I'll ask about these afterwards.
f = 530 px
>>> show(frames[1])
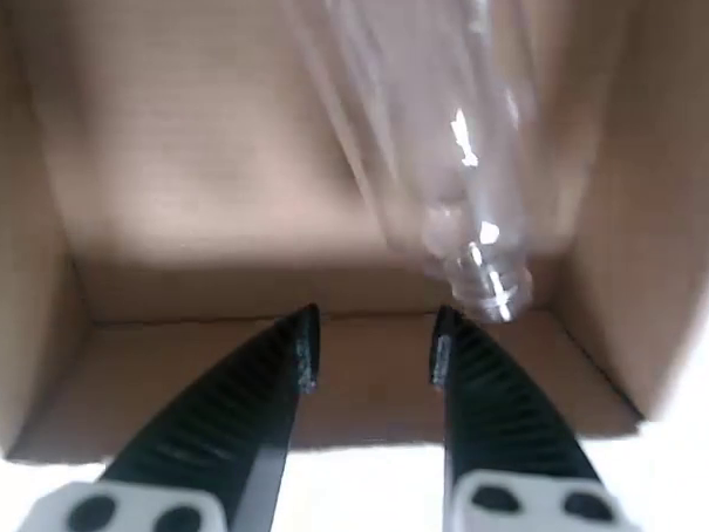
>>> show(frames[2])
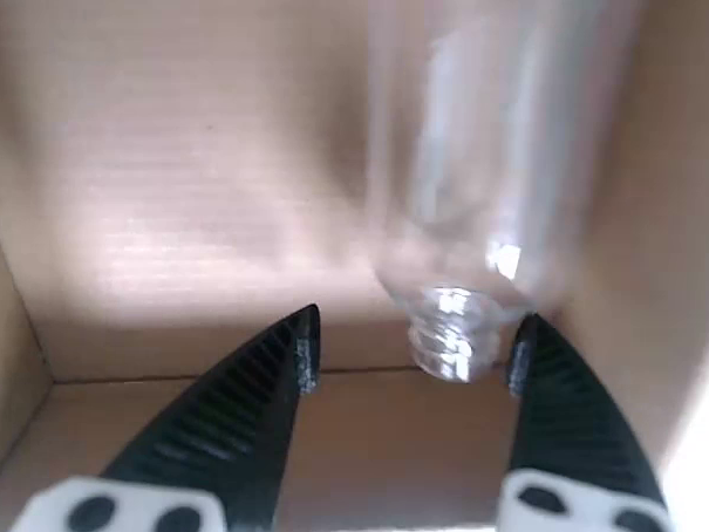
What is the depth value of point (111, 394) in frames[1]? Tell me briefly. About 13.2 cm from the camera.
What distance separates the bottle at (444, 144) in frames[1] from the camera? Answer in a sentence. That's 14.4 cm.
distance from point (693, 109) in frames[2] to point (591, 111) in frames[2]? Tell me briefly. ~2.6 cm
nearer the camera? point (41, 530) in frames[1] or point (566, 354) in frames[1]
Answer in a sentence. Point (41, 530) in frames[1] is the nearer one.
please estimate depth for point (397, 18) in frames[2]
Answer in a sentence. The depth is 11.7 cm.
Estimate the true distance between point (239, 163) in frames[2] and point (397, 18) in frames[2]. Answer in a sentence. I'd say 4.9 cm.
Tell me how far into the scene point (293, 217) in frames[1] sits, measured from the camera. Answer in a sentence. That's 15.0 cm.
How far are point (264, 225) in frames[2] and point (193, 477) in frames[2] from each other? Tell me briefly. 6.7 cm
